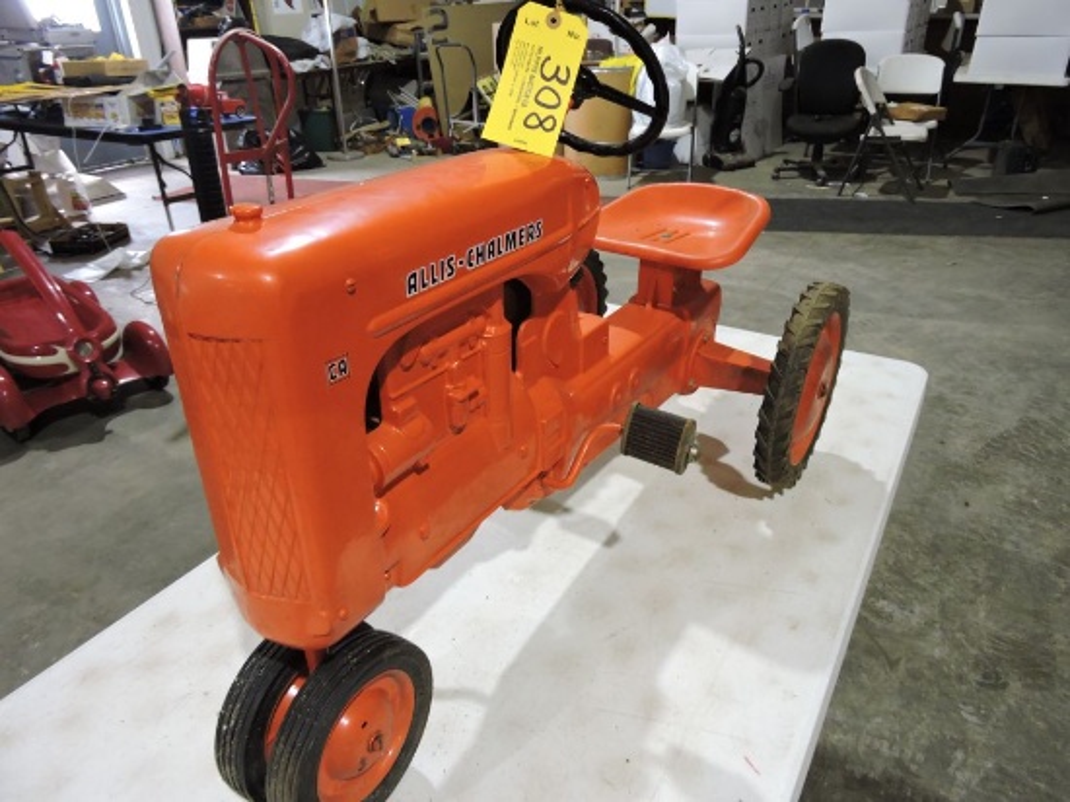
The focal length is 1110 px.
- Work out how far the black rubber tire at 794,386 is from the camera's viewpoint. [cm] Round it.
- 131cm.
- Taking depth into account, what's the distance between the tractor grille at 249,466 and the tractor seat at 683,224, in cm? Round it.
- 78cm.
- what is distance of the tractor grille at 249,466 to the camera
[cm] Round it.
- 91cm.
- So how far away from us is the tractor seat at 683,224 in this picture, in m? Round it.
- 1.49m.
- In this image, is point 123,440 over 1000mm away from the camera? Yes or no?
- Yes.
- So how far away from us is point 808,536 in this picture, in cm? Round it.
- 134cm.
